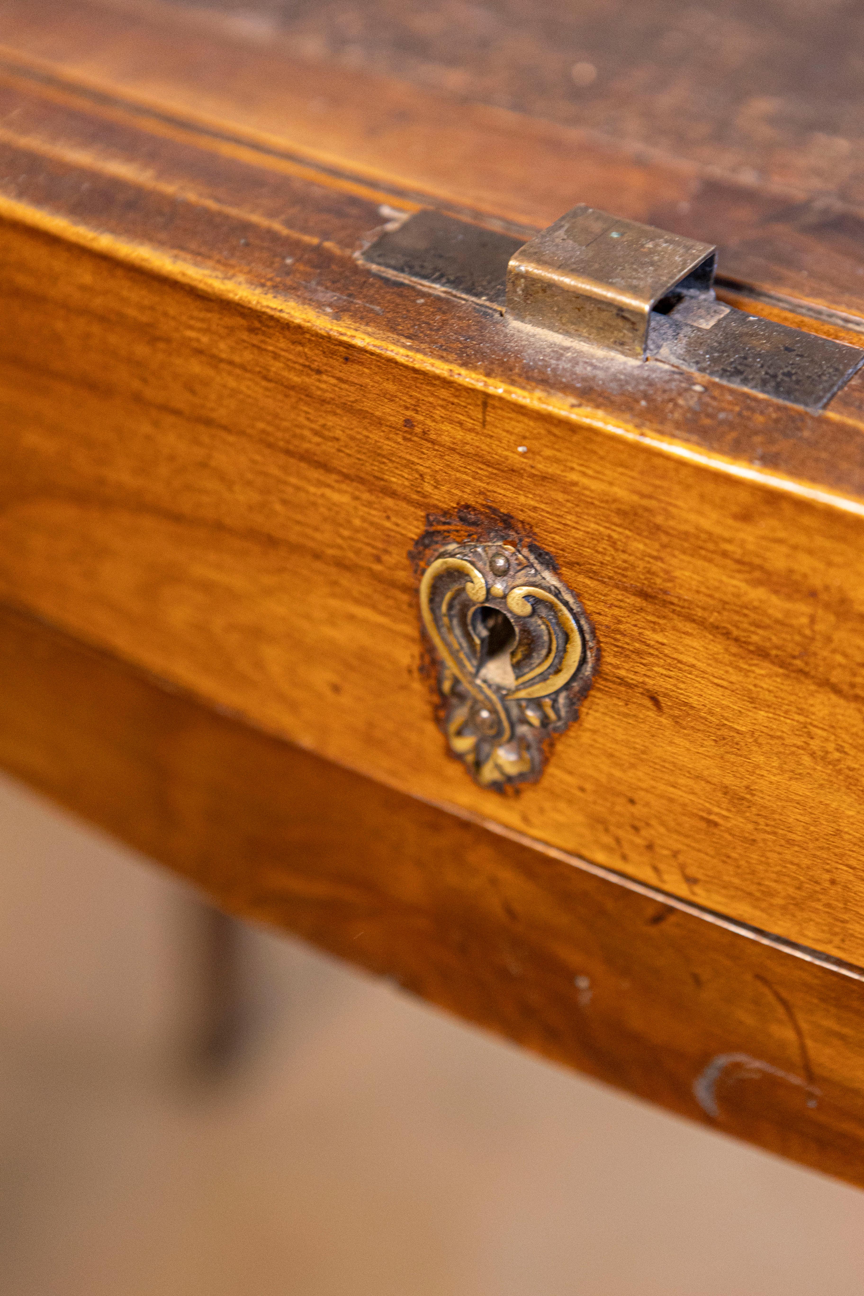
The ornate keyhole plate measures 26 mm across.
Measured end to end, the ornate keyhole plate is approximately 40 mm.
